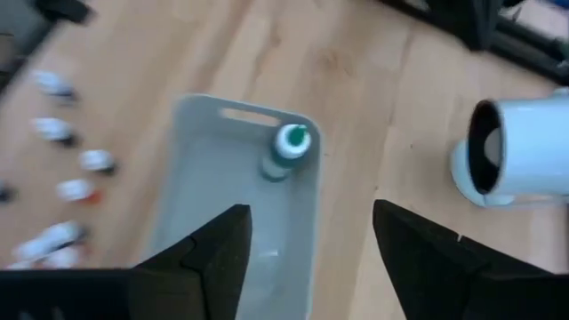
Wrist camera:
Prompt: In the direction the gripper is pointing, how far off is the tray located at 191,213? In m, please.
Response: Approximately 0.172 m.

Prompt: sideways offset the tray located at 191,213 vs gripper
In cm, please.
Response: Left 11.2 cm.

